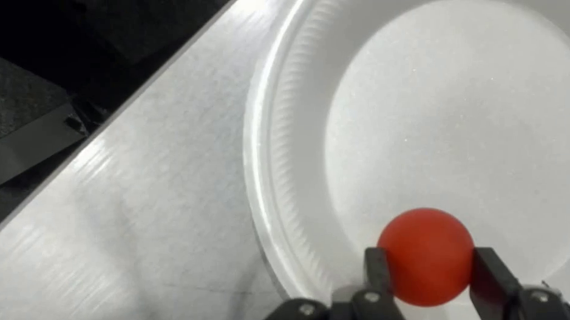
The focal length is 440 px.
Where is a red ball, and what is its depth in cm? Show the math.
Position in the image: (425, 254)
Opposite edges: (413, 209), (445, 303)
Span in pixels = sqrt((445 - 413)**2 + (303 - 209)**2) = 99 px
Physical span ~ 3.7 cm
Distance = focal length * physical span / span in pixels = 440 * 3.7 / 99 = 16.4 cm
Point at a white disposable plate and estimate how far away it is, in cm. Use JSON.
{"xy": [470, 116], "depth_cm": 22.6}
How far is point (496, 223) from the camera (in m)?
0.23
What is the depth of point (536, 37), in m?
0.23
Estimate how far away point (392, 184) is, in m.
0.22
